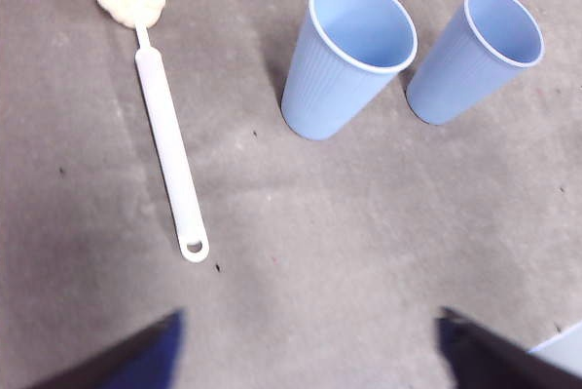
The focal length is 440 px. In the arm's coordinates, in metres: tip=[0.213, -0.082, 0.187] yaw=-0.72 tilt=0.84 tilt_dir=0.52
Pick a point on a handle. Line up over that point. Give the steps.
Handle: pixel (166, 134)
Spot straight below the gripper: (219, 383)
Offset right in the picture ≈ -0.054 m
Offset up in the picture ≈ 0.168 m
Picture right, in the arm's axes = (cos(yaw), sin(yaw)) = (cos(-0.72), sin(-0.72)) = (0.752, -0.659)
Picture up, in the arm's axes = (-sin(yaw), cos(yaw)) = (0.659, 0.752)
Move = offset right · picture right + offset up · picture up = -0.054 · (0.752, -0.659) + 0.168 · (0.659, 0.752) = (0.070, 0.162) m
Goal = tip + move = (0.213, -0.082) + (0.070, 0.162) = (0.283, 0.080) m
Length of the move = √(0.070² + 0.162²) = 0.176 m
Lined up before the move (within 0.02 m)? 0.176 ≥ 0.02, so no
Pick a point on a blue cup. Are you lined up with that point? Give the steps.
Blue cup: pixel (476, 51)
Spot straight below the gripper: (219, 383)
Offset right in the picture ≈ 0.169 m
Offset up in the picture ≈ 0.248 m
Picture right, in the arm's axes = (cos(yaw), sin(yaw)) = (cos(-0.72), sin(-0.72)) = (0.752, -0.659)
Picture up, in the arm's axes = (-sin(yaw), cos(yaw)) = (0.659, 0.752)
Move = offset right · picture right + offset up · picture up = 0.169 · (0.752, -0.659) + 0.248 · (0.659, 0.752) = (0.291, 0.075) m
Goal = tip + move = (0.213, -0.082) + (0.291, 0.075) = (0.504, -0.007) m
Length of the move = √(0.291² + 0.075²) = 0.301 m
Lined up (within 0.02 m)? 0.301 ≥ 0.02, so no
